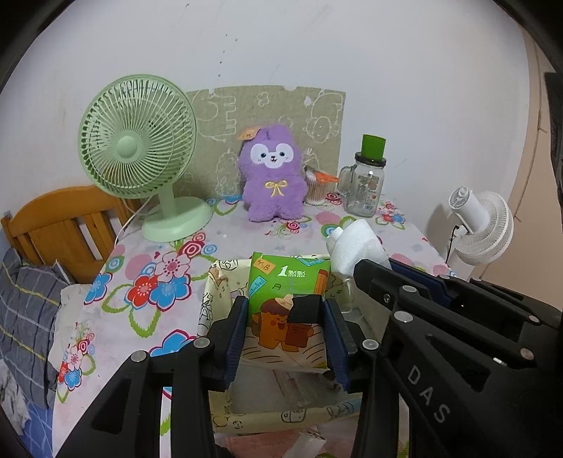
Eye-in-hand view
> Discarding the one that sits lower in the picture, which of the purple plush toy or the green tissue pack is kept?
the purple plush toy
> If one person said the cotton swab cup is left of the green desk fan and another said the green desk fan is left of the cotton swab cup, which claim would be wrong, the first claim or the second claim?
the first claim
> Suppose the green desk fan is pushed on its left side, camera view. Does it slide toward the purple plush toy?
yes
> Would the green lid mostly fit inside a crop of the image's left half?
no
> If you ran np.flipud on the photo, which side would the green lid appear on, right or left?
right
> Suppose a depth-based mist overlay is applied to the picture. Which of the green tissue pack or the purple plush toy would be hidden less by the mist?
the green tissue pack
